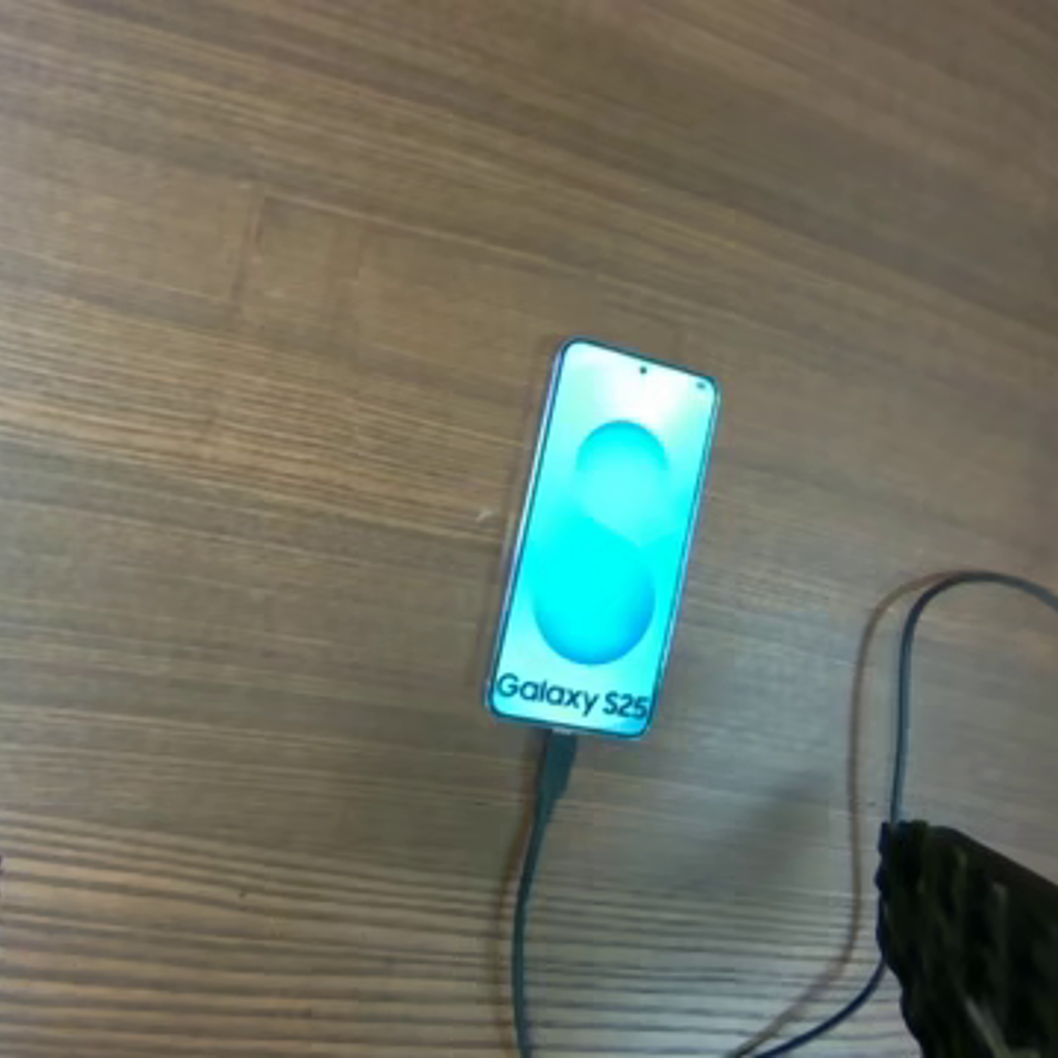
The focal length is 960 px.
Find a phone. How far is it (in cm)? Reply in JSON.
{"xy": [624, 439], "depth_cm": 36.9}
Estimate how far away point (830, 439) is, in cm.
40.9
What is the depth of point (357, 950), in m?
0.352
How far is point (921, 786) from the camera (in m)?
0.431
